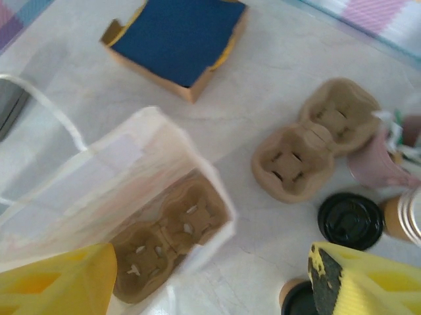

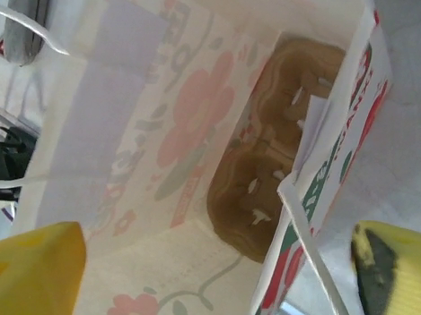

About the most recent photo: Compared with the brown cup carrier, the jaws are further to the left in the image.
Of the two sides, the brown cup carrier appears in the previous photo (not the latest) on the right.
